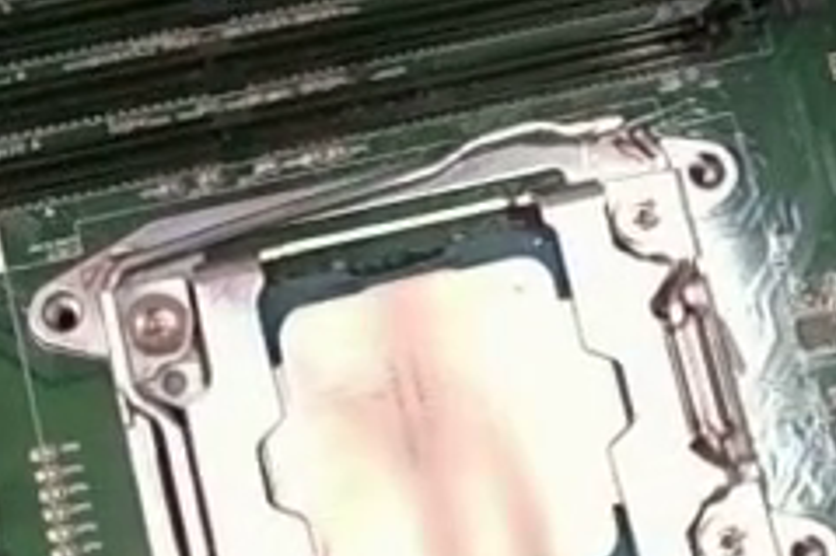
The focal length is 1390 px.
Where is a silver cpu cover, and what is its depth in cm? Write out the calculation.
Pixel: (386, 435)
Edges: (139, 505), (736, 367)
Apparent span = √((736 - 139)² + (505 - 367)²) = 613 px
Real span ≈ 8.4 cm
Depth = focal length · real span / apparent span = 1390 · 8.4 / 613 = 19.0 cm
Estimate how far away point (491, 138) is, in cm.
19.4
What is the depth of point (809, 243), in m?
0.201
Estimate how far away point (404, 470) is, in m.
0.185
